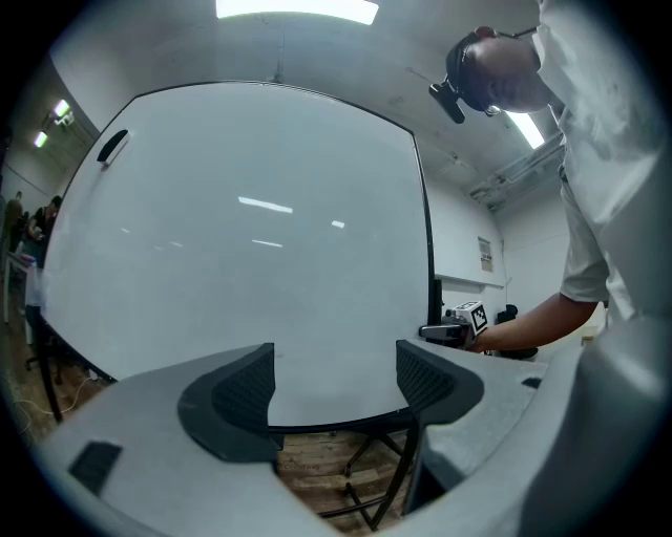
1. distance from camera to the spot at (295,230) in meters? Answer in JSON.
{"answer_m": 0.188}
2. Tell me how far into the scene the spot at (426,138) sits, measured from the camera. [meters] Answer in JSON.
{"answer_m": 1.723}
3. I need the actual distance from the spot at (330,313) to the spot at (311,385), not the on-screen one. [meters] Answer in JSON.
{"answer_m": 0.098}
4. Give me the range from the camera to the spot at (238,260). [meters] Answer in JSON.
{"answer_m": 0.166}
5. How far is the spot at (375,275) from where the picture was taken in meters? Answer in JSON.
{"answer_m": 0.294}
6. How far away from the viewer does the spot at (311,385) sit in meters? Answer in JSON.
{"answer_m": 0.172}
7. Find the distance between the spot at (403,316) and the camera. [meters] Answer in JSON.
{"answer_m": 0.308}
